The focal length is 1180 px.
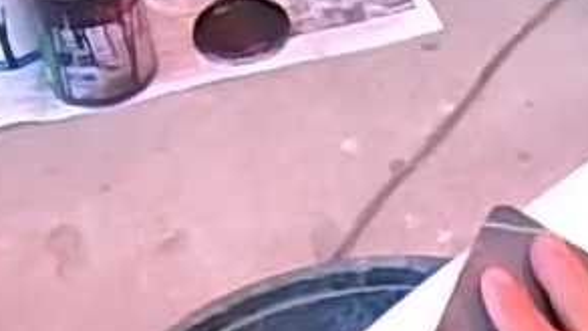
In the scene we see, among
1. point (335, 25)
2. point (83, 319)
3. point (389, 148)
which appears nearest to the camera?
point (83, 319)

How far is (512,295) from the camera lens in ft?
1.497

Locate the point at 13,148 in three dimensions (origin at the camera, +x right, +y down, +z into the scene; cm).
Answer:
(-25.6, -1.6, 107.8)

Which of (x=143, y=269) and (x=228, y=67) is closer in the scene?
(x=143, y=269)

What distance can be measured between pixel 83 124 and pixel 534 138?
412mm

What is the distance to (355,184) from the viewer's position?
39.58 inches

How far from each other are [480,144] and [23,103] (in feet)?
1.393

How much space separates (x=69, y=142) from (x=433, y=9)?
0.376 m

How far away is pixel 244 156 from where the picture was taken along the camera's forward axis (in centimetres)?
105.7

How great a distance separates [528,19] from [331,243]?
34.4 centimetres

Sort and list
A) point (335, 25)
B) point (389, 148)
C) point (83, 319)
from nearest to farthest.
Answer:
1. point (83, 319)
2. point (389, 148)
3. point (335, 25)

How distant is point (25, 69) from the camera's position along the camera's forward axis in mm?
1142

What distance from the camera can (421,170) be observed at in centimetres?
101.1

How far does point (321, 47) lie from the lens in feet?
3.725

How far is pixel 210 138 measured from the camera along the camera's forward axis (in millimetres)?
1078

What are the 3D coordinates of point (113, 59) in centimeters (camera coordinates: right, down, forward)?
(-16.2, -9.5, 106.6)

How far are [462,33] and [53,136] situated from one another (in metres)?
0.398

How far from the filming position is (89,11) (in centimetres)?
103.6

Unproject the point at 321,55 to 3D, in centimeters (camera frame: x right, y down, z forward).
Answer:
(2.6, -10.5, 112.8)

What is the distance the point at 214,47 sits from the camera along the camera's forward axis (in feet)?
3.770

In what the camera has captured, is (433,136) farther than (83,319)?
Yes

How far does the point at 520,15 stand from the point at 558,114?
0.500 ft
